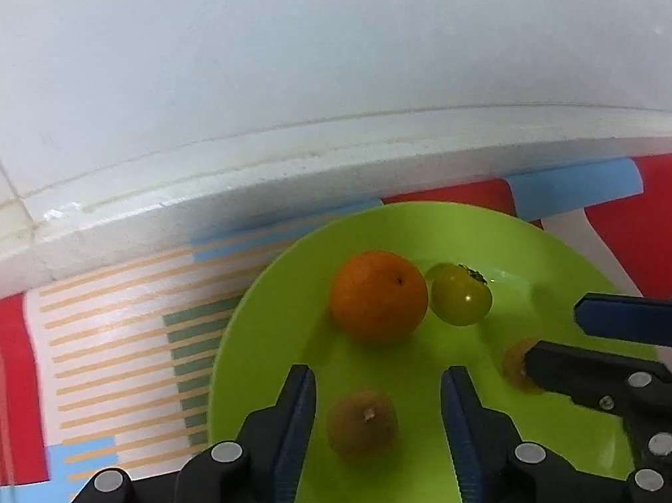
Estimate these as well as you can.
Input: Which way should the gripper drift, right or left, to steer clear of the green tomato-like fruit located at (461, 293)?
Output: left
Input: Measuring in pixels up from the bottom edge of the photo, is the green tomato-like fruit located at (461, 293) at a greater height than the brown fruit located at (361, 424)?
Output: yes
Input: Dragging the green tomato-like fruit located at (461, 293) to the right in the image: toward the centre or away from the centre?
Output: away from the centre
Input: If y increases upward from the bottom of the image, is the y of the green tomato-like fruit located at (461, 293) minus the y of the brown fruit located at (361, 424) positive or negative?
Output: positive
